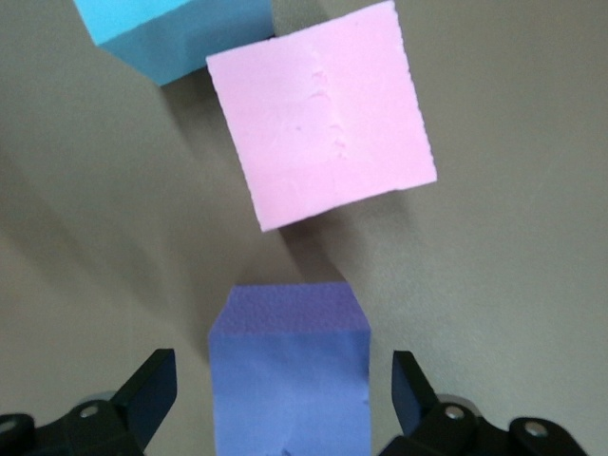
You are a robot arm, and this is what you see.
So how far away from us is the purple block at (290, 371) in this picture (centimeters)? Return JSON.
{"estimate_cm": 13.3}
The light blue block at (172, 32): less than 30 cm from camera? Return JSON.
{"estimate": true}
What's the distance to the spot at (438, 245) from the camera position (centimeters)? Return JSON.
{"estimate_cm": 19.1}
What distance separates the pink block at (323, 124) from the camera (centimeters)? Return JSON.
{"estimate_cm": 12.1}
please estimate depth for the spot at (81, 258)
(Unit: centimeters) Return JSON.
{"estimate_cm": 18.4}
